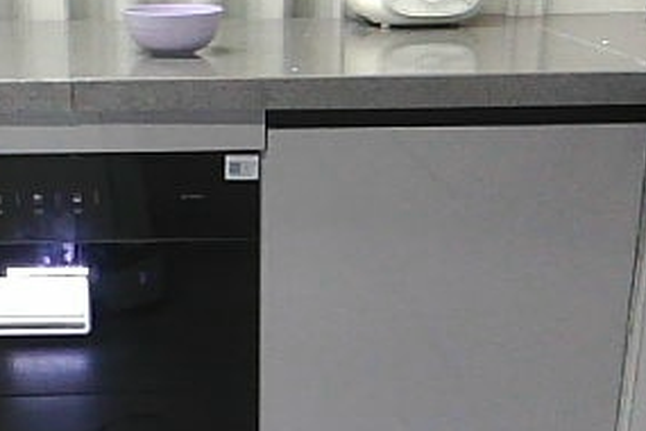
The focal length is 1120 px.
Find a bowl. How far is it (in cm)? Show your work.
Pixel: (162, 28)
Opposite edges: (128, 29), (216, 29)
Apparent span = 216 - 128 = 88 px
True span ≈ 11.2 cm
Depth = focal length · true span / apparent span = 1120 · 11.2 / 88 = 142.5 cm
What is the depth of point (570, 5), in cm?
189.2
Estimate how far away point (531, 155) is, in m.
1.330
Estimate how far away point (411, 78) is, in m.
1.291
